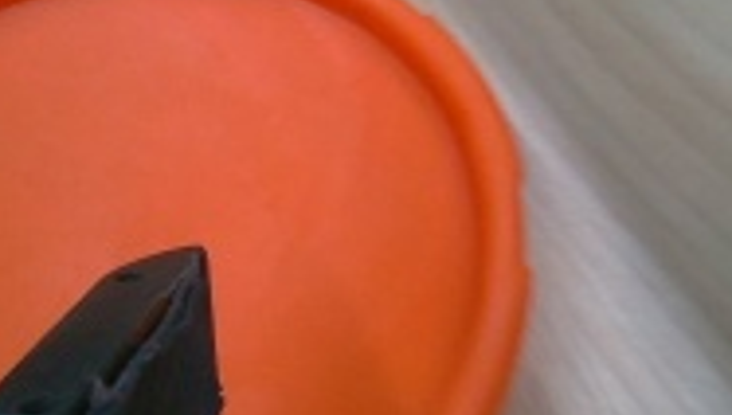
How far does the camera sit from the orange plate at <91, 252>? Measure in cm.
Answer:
16.7 cm
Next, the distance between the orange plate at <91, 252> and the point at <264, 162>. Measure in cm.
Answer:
3.7 cm
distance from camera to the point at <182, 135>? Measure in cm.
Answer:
17.7 cm
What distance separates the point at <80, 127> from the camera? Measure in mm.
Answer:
181 mm
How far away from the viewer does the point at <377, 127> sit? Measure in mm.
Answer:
170 mm
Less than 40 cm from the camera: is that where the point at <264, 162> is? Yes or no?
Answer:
yes
